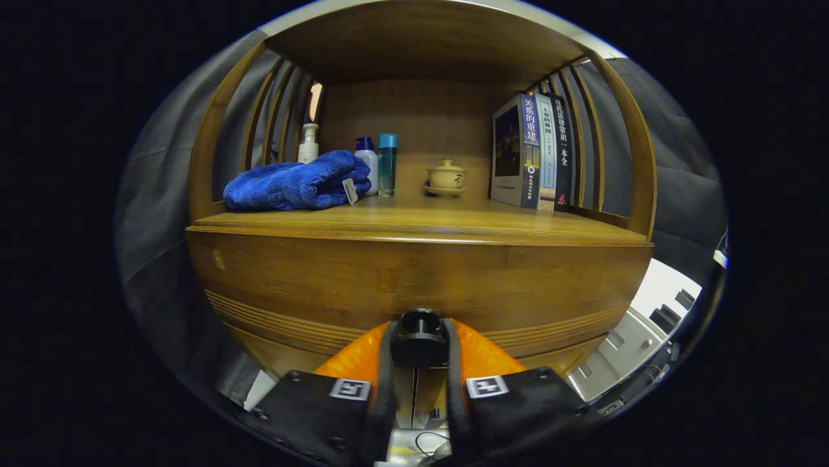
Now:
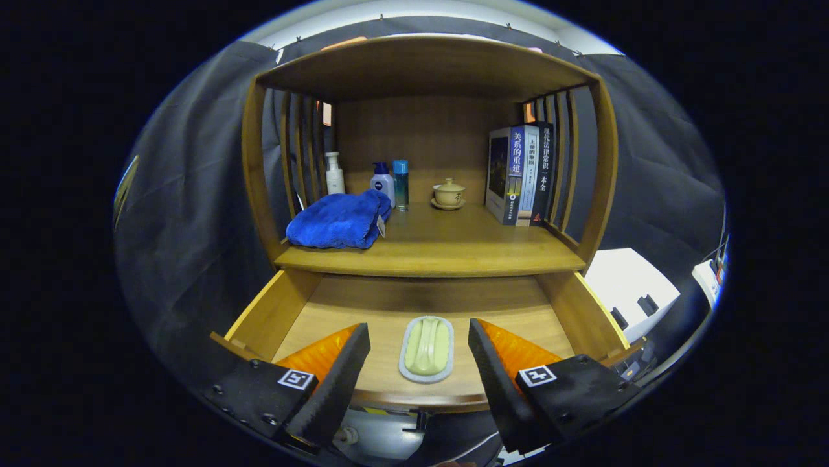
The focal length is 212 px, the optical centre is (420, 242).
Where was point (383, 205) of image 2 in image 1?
[358, 169]
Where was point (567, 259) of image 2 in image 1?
[616, 233]
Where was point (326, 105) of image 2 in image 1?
[317, 84]
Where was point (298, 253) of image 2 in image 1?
[227, 215]
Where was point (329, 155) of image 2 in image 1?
[306, 127]
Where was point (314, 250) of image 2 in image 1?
[250, 212]
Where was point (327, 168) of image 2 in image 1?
[301, 141]
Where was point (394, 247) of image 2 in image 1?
[362, 211]
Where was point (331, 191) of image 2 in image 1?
[301, 166]
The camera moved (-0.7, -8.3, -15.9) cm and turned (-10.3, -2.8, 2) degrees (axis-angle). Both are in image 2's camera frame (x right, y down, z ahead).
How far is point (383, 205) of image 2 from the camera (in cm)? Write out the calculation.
Match in image 1: (358, 169)
Lens distortion: too large to triangulate
Depth by eye: about 43.2 cm
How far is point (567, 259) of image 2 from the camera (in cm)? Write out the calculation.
Match in image 1: (616, 233)
Lens distortion: too large to triangulate
Depth by eye: about 30.9 cm
